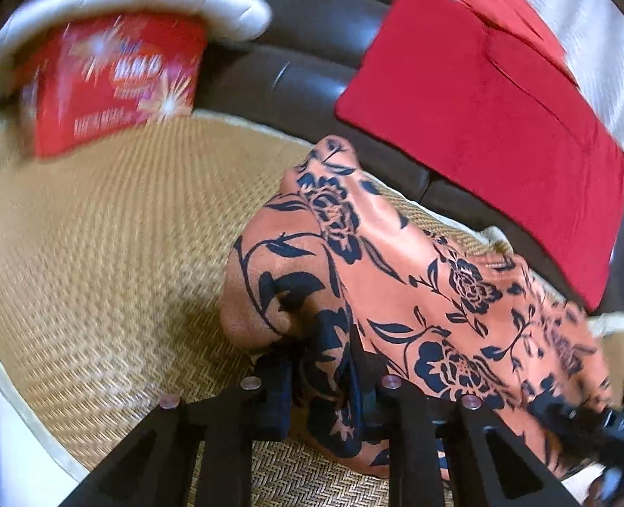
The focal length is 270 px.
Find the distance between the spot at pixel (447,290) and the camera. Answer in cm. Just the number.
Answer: 23
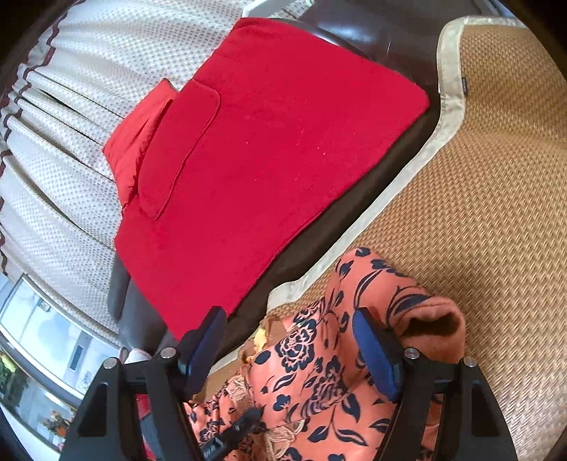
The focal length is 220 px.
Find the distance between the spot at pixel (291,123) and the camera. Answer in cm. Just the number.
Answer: 38
